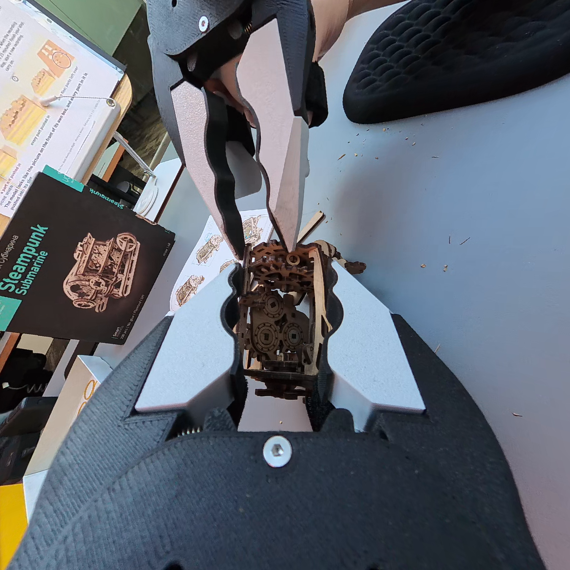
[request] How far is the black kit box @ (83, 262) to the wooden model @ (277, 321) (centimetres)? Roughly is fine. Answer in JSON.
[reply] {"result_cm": 31}
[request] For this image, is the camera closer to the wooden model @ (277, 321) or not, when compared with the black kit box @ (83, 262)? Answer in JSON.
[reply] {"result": true}
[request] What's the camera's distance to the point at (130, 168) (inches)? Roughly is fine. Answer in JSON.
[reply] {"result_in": 172}
